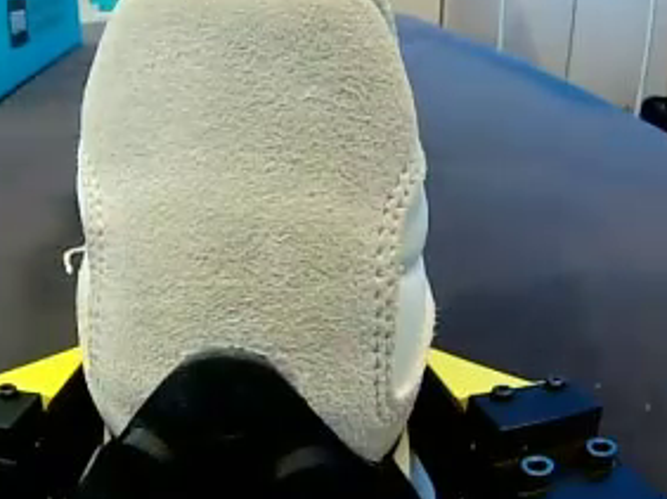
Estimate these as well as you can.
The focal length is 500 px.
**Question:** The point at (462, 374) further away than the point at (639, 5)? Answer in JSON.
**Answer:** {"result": false}

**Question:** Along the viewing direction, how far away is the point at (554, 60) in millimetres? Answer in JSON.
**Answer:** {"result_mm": 2315}

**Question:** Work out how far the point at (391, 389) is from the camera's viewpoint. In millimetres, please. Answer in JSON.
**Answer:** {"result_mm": 76}

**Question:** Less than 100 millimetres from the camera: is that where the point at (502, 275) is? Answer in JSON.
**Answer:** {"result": false}

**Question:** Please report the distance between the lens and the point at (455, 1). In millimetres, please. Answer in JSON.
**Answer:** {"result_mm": 2022}

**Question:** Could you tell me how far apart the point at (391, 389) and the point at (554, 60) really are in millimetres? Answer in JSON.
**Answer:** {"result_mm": 2706}

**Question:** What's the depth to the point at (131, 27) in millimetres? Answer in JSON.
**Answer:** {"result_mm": 66}

